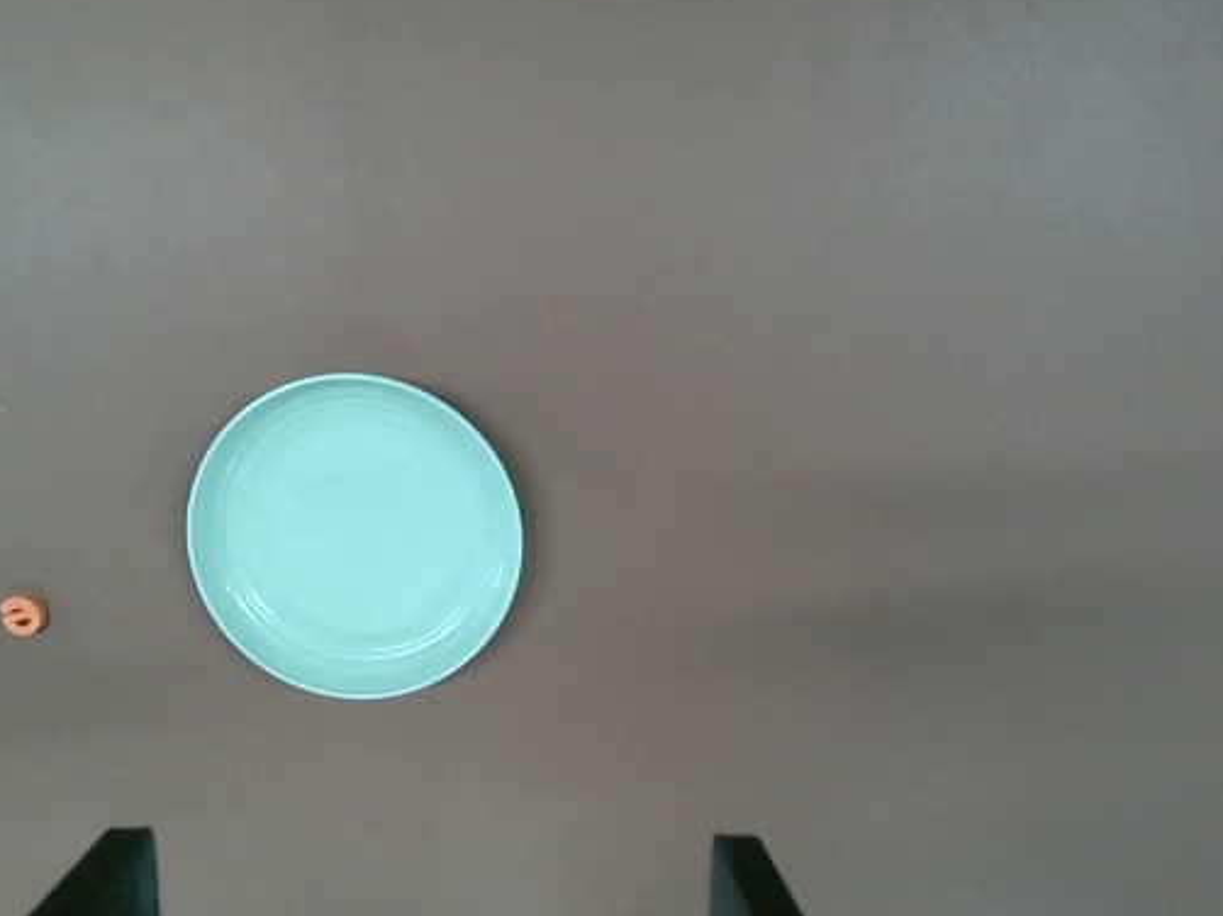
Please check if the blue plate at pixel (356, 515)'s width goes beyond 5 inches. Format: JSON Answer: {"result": true}
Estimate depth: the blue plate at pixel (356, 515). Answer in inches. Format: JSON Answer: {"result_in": 22.6}
